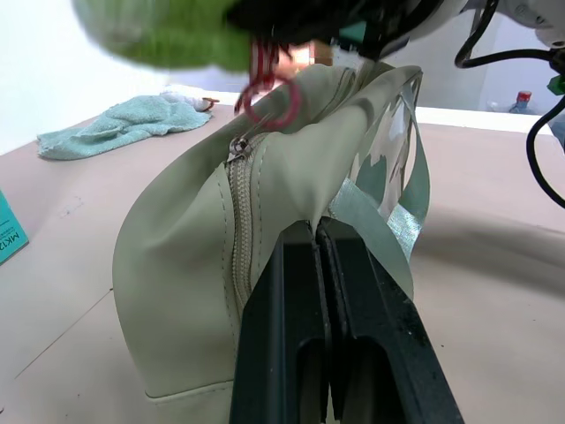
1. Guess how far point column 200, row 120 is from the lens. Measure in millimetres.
Estimated at 601 mm.
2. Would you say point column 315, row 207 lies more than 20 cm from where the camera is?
No.
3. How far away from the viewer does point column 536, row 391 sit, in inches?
It's 7.6 in away.
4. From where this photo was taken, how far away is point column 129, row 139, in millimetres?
Roughly 540 mm from the viewpoint.
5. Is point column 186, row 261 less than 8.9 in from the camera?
Yes.
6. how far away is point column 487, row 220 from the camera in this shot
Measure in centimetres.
33.1 cm from the camera.
